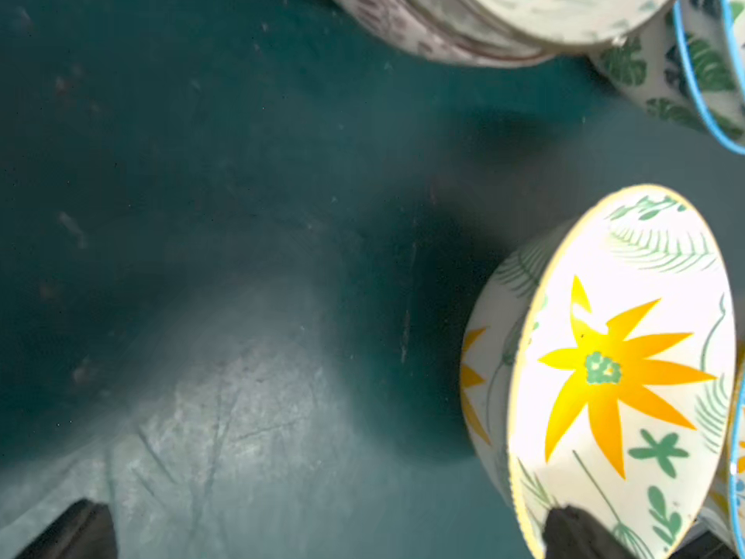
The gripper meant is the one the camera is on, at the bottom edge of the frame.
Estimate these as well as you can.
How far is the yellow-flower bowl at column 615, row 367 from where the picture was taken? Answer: 21 cm
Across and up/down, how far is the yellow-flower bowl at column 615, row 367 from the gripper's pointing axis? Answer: right by 11 cm; down by 5 cm
